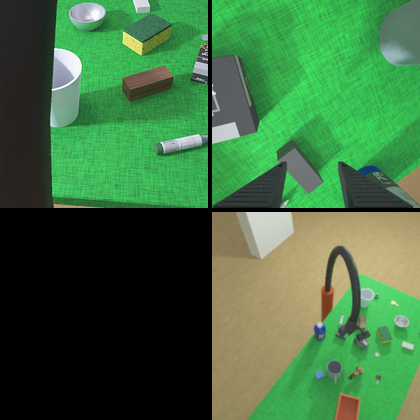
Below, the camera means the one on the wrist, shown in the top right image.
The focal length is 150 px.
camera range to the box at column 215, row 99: 12.3 cm.
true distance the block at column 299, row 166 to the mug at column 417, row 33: 18.7 cm.
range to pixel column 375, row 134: 22.5 cm.
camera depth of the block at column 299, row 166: 17.4 cm.
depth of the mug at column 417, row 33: 14.6 cm.
